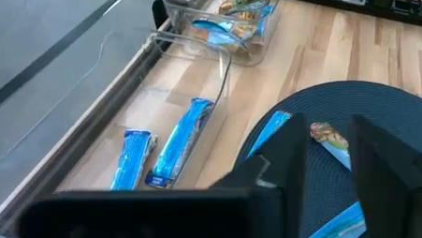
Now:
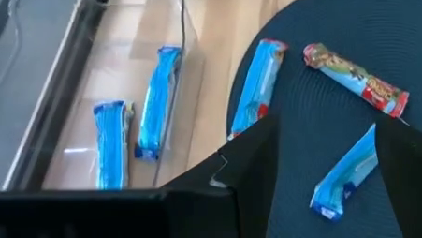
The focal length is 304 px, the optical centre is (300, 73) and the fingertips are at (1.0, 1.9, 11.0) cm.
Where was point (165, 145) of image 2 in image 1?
[177, 176]
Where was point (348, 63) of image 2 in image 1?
[346, 141]
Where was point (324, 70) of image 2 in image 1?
[324, 144]
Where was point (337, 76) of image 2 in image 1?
[335, 151]
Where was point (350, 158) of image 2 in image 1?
[336, 222]
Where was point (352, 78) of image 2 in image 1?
[347, 154]
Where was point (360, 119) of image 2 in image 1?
[349, 192]
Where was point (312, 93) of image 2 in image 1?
[312, 162]
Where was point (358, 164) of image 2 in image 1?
[343, 229]
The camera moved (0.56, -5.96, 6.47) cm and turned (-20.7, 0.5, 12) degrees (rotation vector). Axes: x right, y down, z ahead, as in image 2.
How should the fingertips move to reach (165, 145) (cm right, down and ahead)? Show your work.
In image 1: (177, 176)
Lens distortion: small
Corrected for the turn = (177, 176) rotated by (20.7, -0.5, -12) degrees = (194, 85)
Shift in y = 85 - 145 = -60 px
Pixels from centre = 85 - 73 = 12 px
Depth = (focal length * move down - pixels from centre * move ahead) / shift = (304 * (-5.96) - 12 * 6.47) / (-60) = (-1811.84 - 77.64) / (-60) = -1889.48 / (-60) = 31.5 cm
Right of the camera: about -14.1 cm
Down from the camera: about 7.6 cm
Offset = (right, down, depth) - fingertips = (-14.1, 7.6, 31.5) - (1.0, 1.9, 11.0) = (-15.1, 5.7, 20.5) cm
Is that point where the fingertips would close? no
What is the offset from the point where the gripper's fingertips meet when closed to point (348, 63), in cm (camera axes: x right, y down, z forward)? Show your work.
In image 1: (346, 141)
Lens distortion: small
Corrected for the turn = (346, 141) rotated by (20.7, -0.5, -12) degrees = (344, 20)
Shift in y = 20 - 63 = -43 px
Pixels from centre = 20 - 73 = -53 px
Depth = (focal length * move down - pixels from centre * move ahead) / shift = (304 * (-5.96) - (-53) * 6.47) / (-43) = (-1811.84 - (-342.91)) / (-43) = -1468.93 / (-43) = 34.2 cm
Right of the camera = (x - centre x) * depth / focal length = (348 - 300) * 34.2 / 304 = 5.4 cm
Down from the camera = (y - centre y) * depth / focal length = (63 - 73) * 34.2 / 304 = -1.1 cm
Offset = (right, down, depth) - fingertips = (5.4, -1.1, 34.2) - (1.0, 1.9, 11.0) = (4.4, -3.0, 23.2) cm
Is that point where the fingertips would close? no
